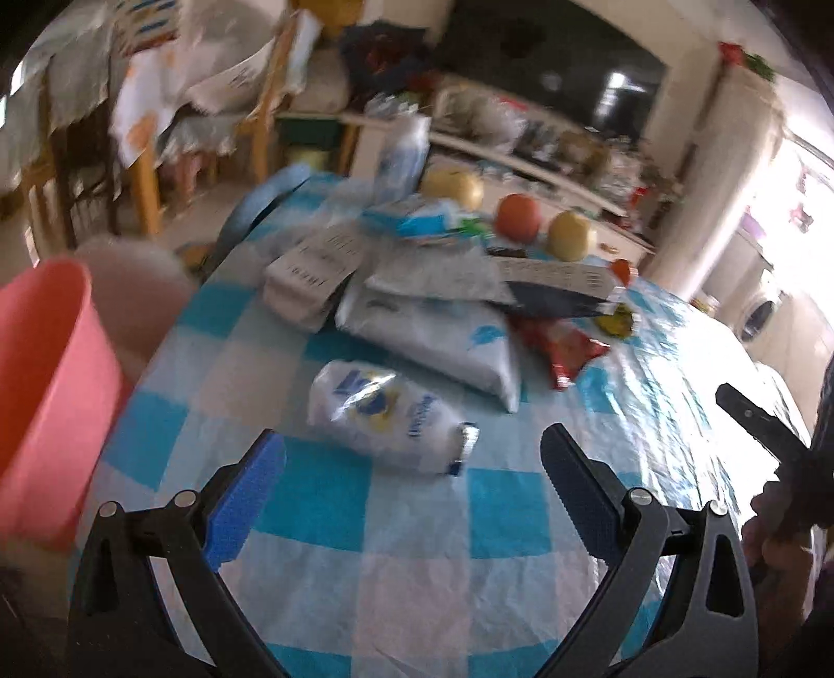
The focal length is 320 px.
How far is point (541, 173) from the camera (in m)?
1.24
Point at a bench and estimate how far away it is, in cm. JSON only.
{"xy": [501, 522], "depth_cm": 15.7}
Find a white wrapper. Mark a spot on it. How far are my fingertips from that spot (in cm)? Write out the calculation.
Where the fingertips would meet: at (411, 423), depth ≈ 13.1 cm
White wrapper: at (386, 418), depth ≈ 16.9 cm
Ahead = object depth - fingertip depth = 16.9 - 13.1 = 3.8 cm
Right of the fingertips ≈ -1.3 cm
Down from the fingertips ≈ 0.7 cm
Straight-line distance = √(ahead² + right² + down²) = √(3.8² + (-1.3)² + 0.7²) = 4.1 cm
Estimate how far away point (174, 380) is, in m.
0.16
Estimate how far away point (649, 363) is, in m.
0.32
